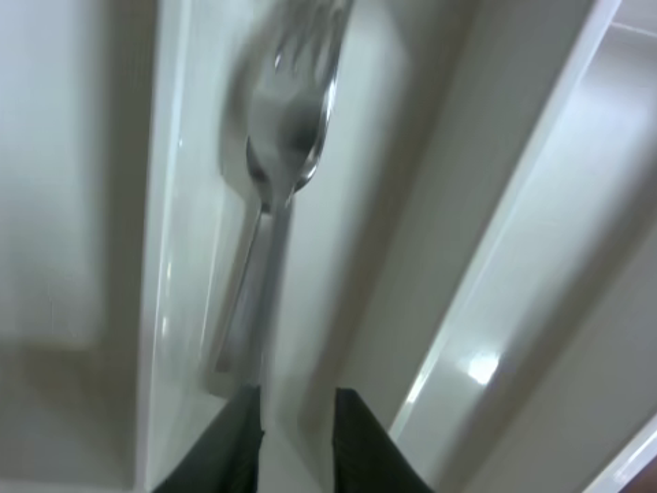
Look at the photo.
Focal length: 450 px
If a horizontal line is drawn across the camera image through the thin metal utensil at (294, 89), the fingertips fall below it.
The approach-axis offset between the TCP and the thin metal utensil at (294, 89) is 3 in.
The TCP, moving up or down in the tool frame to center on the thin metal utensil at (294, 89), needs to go 2 in up.
